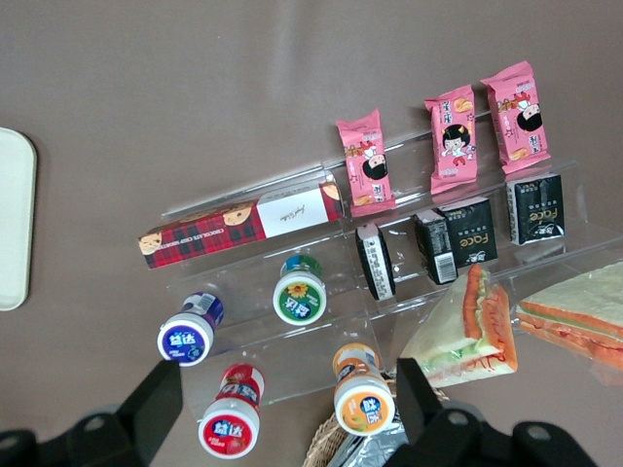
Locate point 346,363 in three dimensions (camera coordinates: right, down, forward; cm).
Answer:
(3.1, 13.4, 38.6)

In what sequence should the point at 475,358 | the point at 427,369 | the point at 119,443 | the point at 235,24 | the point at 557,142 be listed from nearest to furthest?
the point at 119,443 < the point at 475,358 < the point at 427,369 < the point at 235,24 < the point at 557,142

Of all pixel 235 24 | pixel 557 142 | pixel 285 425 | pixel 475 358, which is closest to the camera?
pixel 475 358

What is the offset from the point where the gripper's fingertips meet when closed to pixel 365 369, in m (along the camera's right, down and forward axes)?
(0.059, 0.080, 0.213)

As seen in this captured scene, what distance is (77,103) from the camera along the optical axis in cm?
50.3

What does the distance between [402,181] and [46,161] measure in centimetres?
49.9

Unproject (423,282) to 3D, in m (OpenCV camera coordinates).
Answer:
(0.156, 0.070, 0.542)

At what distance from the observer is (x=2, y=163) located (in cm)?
51.7

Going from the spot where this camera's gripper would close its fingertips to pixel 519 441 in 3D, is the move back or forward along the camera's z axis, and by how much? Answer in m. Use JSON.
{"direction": "back", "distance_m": 0.065}

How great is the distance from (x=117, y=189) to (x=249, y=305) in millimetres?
250

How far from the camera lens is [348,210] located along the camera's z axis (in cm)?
50.2

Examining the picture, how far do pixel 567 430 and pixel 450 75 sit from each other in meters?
0.61

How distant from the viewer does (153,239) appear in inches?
16.87

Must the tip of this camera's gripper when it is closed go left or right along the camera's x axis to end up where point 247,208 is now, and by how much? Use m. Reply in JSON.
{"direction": "left", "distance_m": 0.067}

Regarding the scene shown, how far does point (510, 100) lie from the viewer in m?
0.44

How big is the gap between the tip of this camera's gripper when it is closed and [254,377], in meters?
0.28

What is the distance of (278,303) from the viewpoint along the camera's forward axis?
15.15 inches

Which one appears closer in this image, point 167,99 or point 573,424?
point 167,99

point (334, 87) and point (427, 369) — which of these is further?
point (334, 87)

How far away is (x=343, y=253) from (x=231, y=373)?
20.9 cm

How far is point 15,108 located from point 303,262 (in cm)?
44.6

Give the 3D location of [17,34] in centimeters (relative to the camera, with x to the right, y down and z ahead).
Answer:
(-38.7, -25.9, 48.3)

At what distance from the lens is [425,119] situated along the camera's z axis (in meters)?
0.51

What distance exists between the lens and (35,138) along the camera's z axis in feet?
1.68

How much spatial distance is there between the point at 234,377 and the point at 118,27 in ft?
1.51

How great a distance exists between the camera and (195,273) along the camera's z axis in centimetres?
54.0
